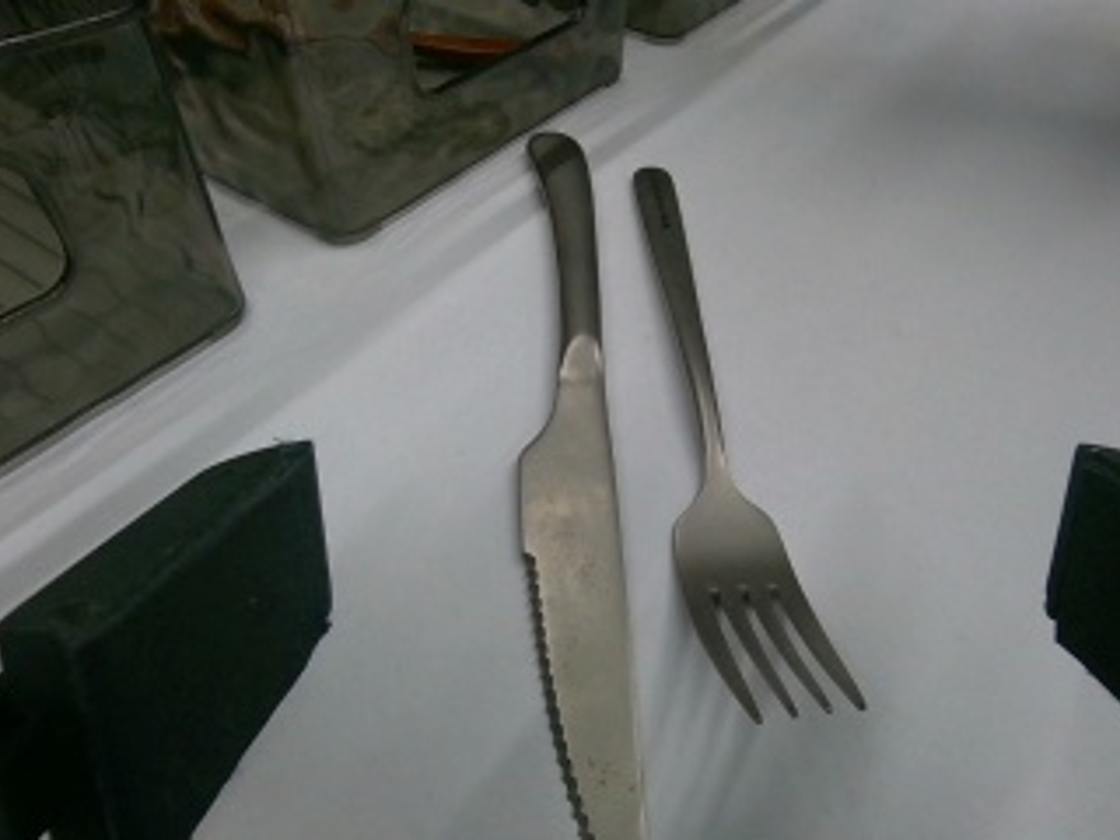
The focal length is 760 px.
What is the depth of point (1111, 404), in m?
0.197
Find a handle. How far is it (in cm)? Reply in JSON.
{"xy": [652, 180], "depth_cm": 24.8}
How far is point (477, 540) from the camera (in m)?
0.157
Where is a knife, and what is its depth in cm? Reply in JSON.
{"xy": [572, 509], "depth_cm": 16.3}
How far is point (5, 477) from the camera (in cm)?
16.0
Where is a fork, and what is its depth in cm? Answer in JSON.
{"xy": [736, 568], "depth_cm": 15.5}
